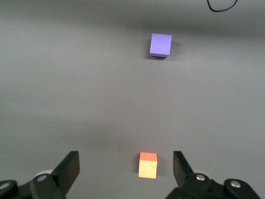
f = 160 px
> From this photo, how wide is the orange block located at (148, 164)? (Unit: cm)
6.4
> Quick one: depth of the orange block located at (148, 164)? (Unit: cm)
54.6
